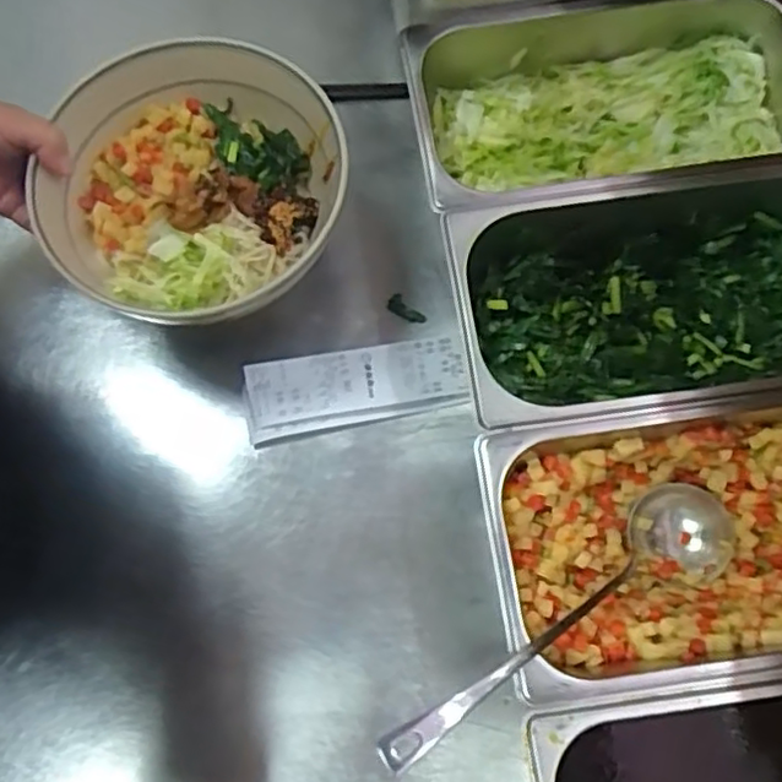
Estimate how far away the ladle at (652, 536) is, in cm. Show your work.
Edges: (377, 746), (733, 522)
Real size: about 27.5 cm
Size in pixels = sqrt((733 - 377)^2 + (746 - 522)^2) = 421 px
Focal length: about 750 px
Depth = focal length * real size / size in pixels = 750 * 27.5 / 421 = 49.0 cm
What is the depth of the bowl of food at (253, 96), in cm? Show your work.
Edges: (24, 183), (347, 183)
Real size: about 24.2 cm
Size in pixels = 347 - 24 = 323 px
Depth = focal length * real size / size in pixels = 750 * 24.2 / 323 = 56.2 cm
